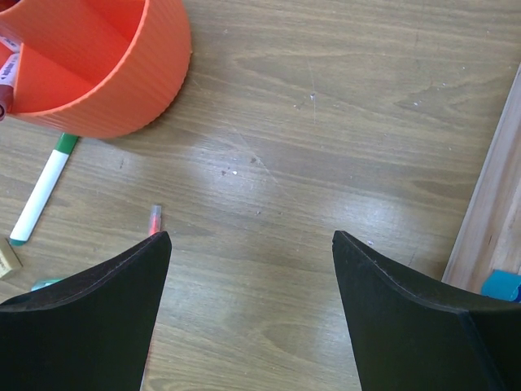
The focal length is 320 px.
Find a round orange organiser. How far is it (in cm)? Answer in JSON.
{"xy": [103, 65], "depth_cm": 23.0}
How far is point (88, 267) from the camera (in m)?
0.278
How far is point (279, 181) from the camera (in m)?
0.260
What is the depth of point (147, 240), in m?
0.131
